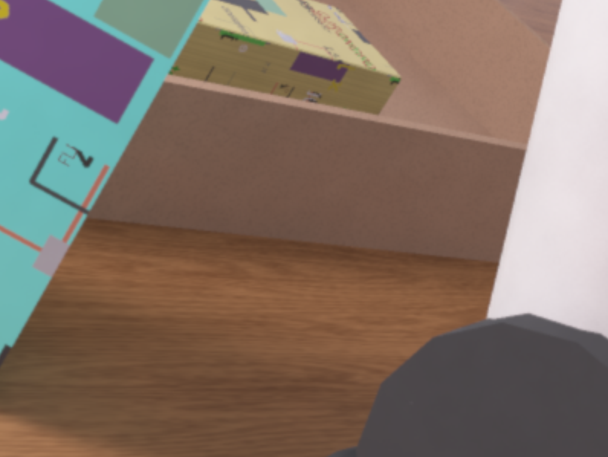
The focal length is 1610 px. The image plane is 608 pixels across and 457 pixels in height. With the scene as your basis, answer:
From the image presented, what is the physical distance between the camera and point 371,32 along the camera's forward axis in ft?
3.818

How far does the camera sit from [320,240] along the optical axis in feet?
2.697

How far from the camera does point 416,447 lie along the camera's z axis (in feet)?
1.688

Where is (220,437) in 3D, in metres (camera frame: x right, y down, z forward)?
(-0.032, 0.081, 0.626)

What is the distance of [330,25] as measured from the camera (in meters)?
0.877

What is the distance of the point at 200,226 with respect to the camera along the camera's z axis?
762 mm

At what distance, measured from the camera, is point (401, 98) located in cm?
107.4

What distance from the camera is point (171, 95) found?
0.693 meters

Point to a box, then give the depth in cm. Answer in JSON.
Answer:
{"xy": [26, 97], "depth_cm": 51.0}

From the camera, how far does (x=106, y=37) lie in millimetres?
500
